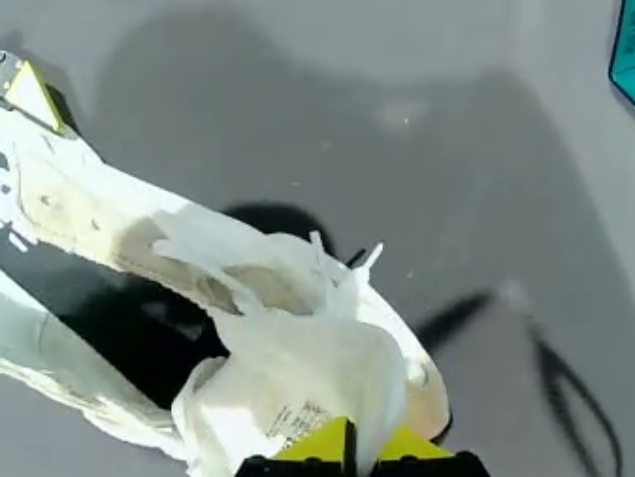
[request] How far is the point at (370,42) from me, looking through this camera?
A: 201 mm
B: 370 mm
[reply] A
[request] Estimate the distance between the camera and the point at (362,91).
A: 47 mm
B: 415 mm
C: 98 mm
D: 201 mm
[reply] D
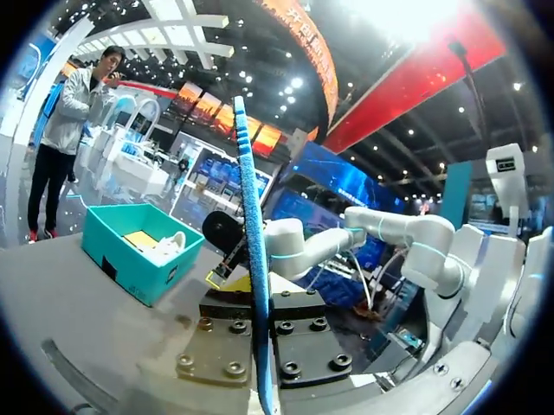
[request] How far is the insole at (250,216) from me, looking through this camera?
A: 153 mm
B: 82 mm
C: 44 mm
D: 286 mm
[reply] B
[request] Estimate the distance between the camera and the point at (261,150).
A: 6001 mm
B: 3552 mm
[reply] A
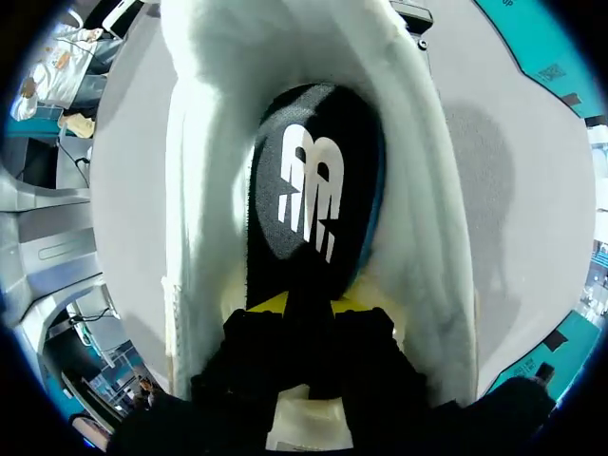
[request] How far is the point at (156,135) from me, looking through this camera?
A: 256 mm
B: 140 mm
C: 858 mm
D: 469 mm
[reply] B
[request] Estimate the distance between the camera and the point at (153,231).
A: 319 mm
B: 152 mm
C: 220 mm
[reply] B
